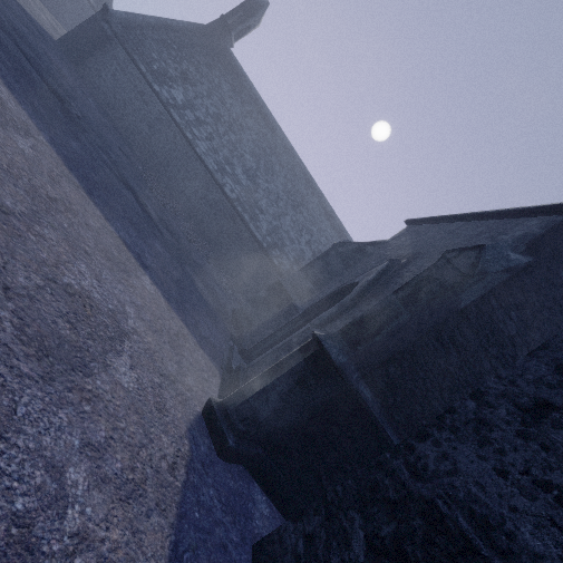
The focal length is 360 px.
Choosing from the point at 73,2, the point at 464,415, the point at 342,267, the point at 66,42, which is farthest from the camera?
the point at 73,2

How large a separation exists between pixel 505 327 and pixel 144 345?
6.58m

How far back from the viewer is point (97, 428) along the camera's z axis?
3531 mm

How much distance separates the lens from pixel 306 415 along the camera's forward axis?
638 centimetres

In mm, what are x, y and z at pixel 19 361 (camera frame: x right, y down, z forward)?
(-2348, 719, 3155)

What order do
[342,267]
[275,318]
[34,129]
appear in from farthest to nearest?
1. [342,267]
2. [275,318]
3. [34,129]

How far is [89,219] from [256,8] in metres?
25.2

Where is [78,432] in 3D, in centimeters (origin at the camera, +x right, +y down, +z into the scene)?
(-188, 139, 328)

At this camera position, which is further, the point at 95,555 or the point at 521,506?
the point at 521,506

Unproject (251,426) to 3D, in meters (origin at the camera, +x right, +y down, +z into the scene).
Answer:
(-0.47, 2.24, 5.52)

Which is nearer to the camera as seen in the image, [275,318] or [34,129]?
[34,129]

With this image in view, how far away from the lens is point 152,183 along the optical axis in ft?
52.1

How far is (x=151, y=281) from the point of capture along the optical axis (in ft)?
26.2

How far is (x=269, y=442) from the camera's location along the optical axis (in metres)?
6.37

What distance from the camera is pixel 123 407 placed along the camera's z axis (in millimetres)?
4130

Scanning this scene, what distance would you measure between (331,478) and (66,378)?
506cm

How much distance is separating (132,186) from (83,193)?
5.59 m

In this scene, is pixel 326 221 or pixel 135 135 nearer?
pixel 135 135

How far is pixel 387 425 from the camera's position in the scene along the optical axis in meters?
6.79

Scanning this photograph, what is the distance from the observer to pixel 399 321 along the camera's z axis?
5686mm

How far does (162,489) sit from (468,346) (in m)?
5.80

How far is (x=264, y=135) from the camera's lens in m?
24.7

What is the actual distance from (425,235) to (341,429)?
269 inches
